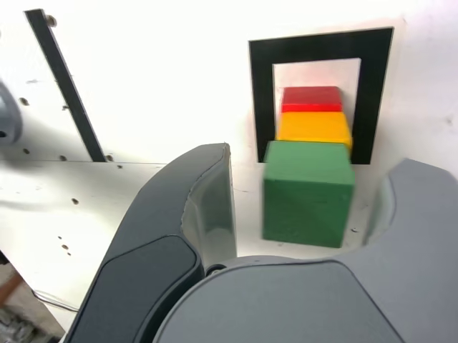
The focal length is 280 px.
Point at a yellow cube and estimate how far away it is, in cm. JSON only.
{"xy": [304, 126], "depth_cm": 16.2}
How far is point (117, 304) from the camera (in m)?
0.061
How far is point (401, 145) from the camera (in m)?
0.223
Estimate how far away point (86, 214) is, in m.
0.372
